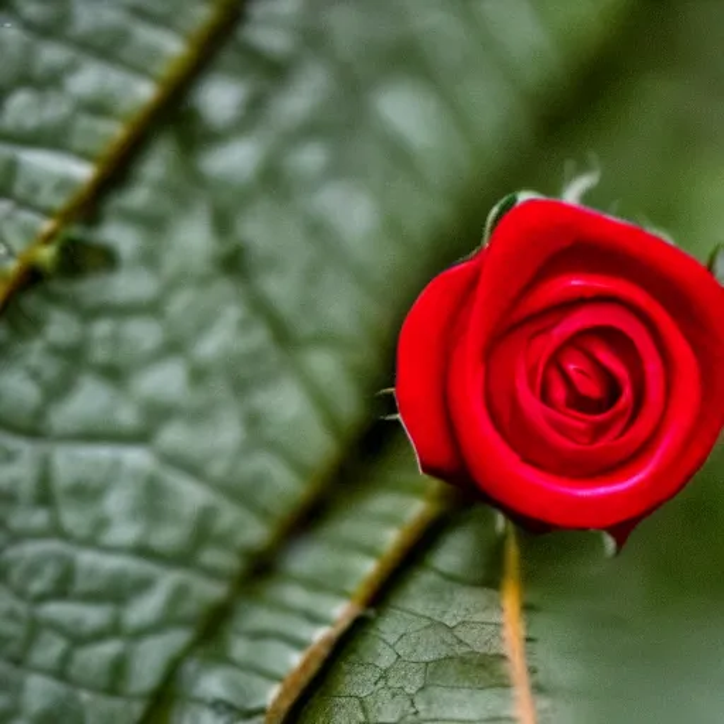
the depth at pixel [327, 143]? No need to be exact.
Answer: 13 cm
Give me the range from the camera to the rose center swirl. No need to be exact.
Answer: 12 cm
Q: distance between the rose outer petal located at [431, 368] and pixel [54, 147]? No need to be exact.
Answer: 4 cm
Quick one: depth of the rose outer petal located at [431, 368]? No need to be exact.
Answer: 13 cm
If I'm looking through this camera, how far away is pixel [54, 147]? No need to be exact.
Answer: 13 cm
Let me check the distance from pixel [327, 143] to the rose center swirl located at [577, 386]. No need to be exact.
Answer: 3 cm
